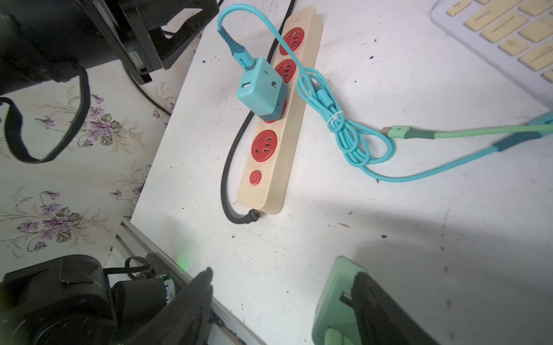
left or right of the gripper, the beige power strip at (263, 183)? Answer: left
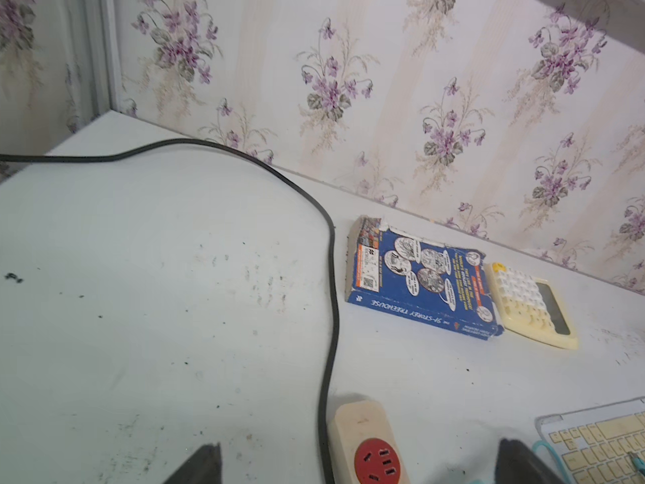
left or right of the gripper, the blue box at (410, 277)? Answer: right
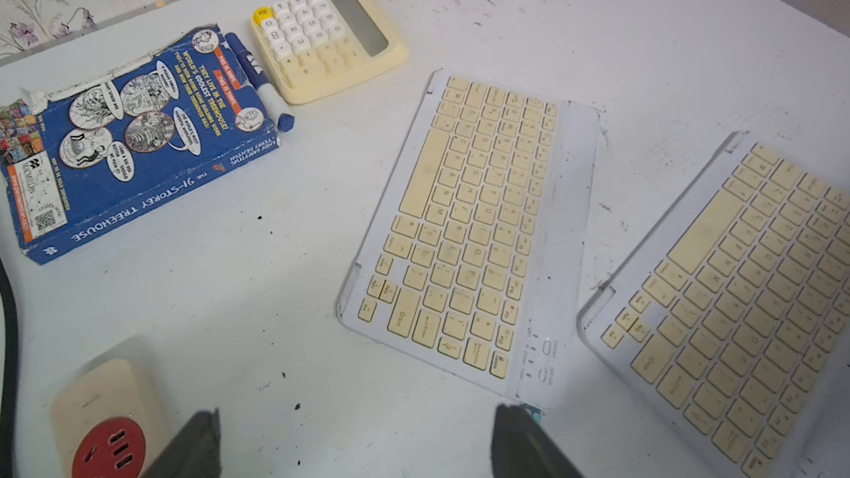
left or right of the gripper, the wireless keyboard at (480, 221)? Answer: right
